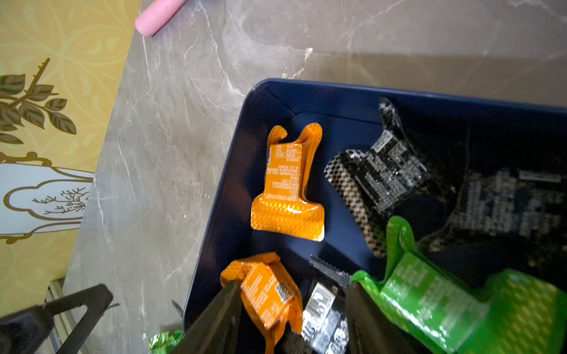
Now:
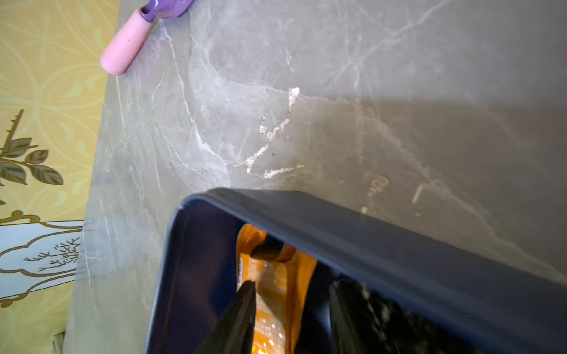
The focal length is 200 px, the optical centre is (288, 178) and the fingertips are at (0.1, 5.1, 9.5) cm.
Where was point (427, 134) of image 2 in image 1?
[385, 72]
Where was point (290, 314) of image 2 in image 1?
[302, 173]
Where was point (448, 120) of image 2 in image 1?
[396, 64]
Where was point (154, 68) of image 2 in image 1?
[188, 33]
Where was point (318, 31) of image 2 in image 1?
[327, 12]
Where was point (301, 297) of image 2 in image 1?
[308, 167]
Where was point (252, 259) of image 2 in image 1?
[278, 146]
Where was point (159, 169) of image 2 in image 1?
[189, 112]
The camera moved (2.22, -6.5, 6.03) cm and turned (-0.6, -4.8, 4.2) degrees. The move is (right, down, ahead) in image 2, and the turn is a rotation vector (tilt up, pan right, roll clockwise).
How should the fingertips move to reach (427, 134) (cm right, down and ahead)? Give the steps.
In image 1: (385, 72)
Lens distortion: small, but non-square pixels can throw off triangulation
Depth by eye: about 8.4 cm
Right of the camera: about 5.8 cm
Down from the camera: about -1.7 cm
From the fingertips = (right, down, depth) - fingertips = (5.8, -1.7, 8.4) - (0.1, 5.1, 9.5) = (5.7, -6.8, -1.1) cm
Between the fingers? no
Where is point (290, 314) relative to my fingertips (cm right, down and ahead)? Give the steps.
In image 1: (302, 173)
Lens distortion: small
Without the rotation = (302, 173) rotated by (0.6, 4.8, -4.2) degrees = (318, 169)
Shift in y = 169 - 314 = -145 px
Pixels from centre = 169 - 178 = -9 px
Depth = (focal length * move down - pixels from centre * move ahead) / shift = (200 * (-6.5) - (-9) * 6.03) / (-145) = (-1300 - (-54.27)) / (-145) = -1245.73 / (-145) = 8.6 cm
Right of the camera: about 0.1 cm
Down from the camera: about 5.5 cm
From the fingertips = (right, down, depth) - fingertips = (0.1, 5.5, 8.6) - (0.1, 5.1, 9.5) = (0.0, 0.4, -0.9) cm
Between the fingers? yes
